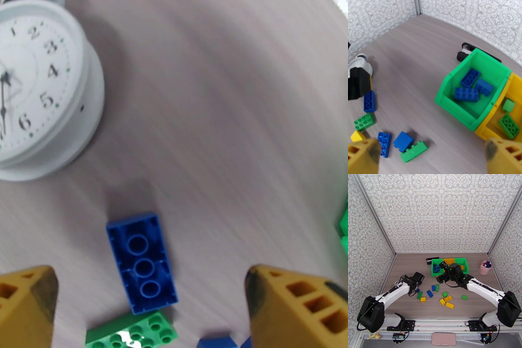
Does the TCP fall short of the blue brick at x=142, y=264 after 0.6 in along its heading?
Answer:
yes
How far should I advance the hand so its fingertips are level with the white alarm clock at x=15, y=85 in inches? Tell me briefly.
Answer:
Approx. 2.3 in.
How far to the left or right of where the gripper is pointing is the blue brick at x=142, y=264 in inches? Tell me briefly.
Answer:
0.2 in left to line up with the blue brick at x=142, y=264.
Must the end effector translate rightward to align with the white alarm clock at x=15, y=85?
Answer:
no
